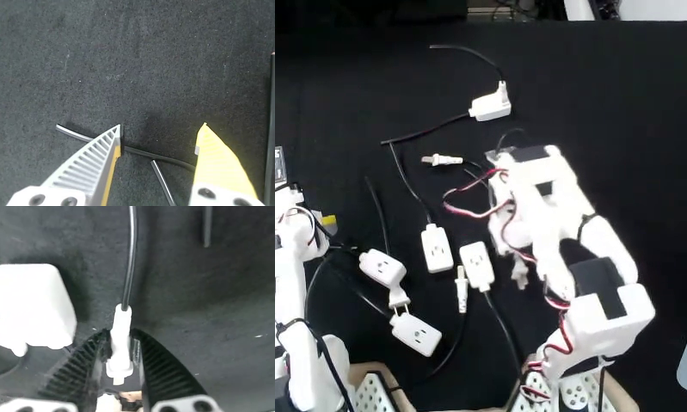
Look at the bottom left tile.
| depth at the white two-prong plug at (120, 320) (centimetres) | 12 |
| lens-to-pixel (273, 312) distance (centimetres) | 12 |
| pixel (240, 405) range from camera (centimetres) | 22 |
| pixel (166, 241) camera depth (centimetres) | 9 |
| camera range to pixel (268, 307) (centimetres) | 12 |
